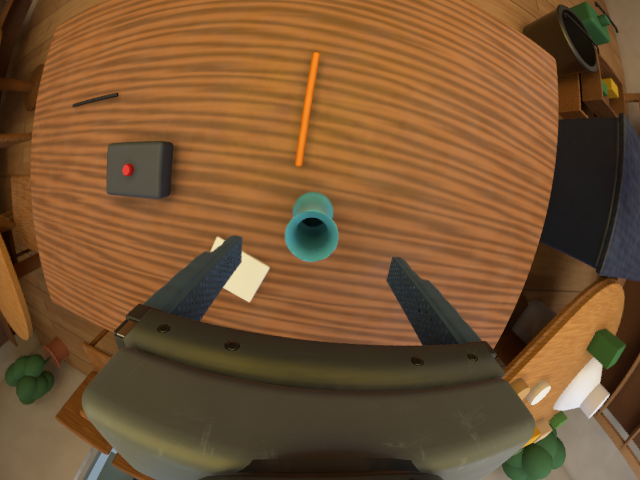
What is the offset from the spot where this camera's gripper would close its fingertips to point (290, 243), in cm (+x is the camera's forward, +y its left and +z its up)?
(3.4, 2.6, 1.3)

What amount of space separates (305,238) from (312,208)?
0.118 feet

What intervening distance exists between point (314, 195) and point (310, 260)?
132 mm

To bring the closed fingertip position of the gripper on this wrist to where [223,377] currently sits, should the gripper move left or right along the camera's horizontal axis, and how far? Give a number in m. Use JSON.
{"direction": "left", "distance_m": 0.022}

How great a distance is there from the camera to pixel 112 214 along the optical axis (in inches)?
14.00

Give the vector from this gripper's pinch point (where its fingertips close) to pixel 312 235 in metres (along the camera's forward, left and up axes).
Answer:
(0.099, 0.006, 0.022)

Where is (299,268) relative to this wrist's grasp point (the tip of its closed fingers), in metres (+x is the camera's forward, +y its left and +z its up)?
(0.183, 0.030, -0.029)

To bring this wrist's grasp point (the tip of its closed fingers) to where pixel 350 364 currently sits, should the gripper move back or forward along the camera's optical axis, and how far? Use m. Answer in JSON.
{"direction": "back", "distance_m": 0.141}

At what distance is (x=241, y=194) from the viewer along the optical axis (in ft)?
1.16

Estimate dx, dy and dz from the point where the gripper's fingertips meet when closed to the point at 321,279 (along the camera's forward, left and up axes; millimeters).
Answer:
(190, -5, -47)

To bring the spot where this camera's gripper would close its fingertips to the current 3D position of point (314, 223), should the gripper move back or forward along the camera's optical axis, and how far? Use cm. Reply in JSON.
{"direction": "forward", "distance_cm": 15.9}

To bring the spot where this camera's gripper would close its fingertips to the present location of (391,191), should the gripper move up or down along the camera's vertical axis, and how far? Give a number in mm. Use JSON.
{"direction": "up", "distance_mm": 90}

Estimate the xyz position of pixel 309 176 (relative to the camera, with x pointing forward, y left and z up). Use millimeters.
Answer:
(349, 15, 92)

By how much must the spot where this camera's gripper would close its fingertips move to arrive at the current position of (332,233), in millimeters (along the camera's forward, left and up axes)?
(34, -15, 23)

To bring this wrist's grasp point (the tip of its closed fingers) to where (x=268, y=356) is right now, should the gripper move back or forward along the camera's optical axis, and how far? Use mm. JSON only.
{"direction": "back", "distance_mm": 143}

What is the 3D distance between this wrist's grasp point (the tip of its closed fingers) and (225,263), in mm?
78

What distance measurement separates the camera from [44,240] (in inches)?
14.36

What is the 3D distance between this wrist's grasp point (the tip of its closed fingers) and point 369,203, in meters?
0.19

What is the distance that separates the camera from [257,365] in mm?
60

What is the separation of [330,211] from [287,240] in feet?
0.43
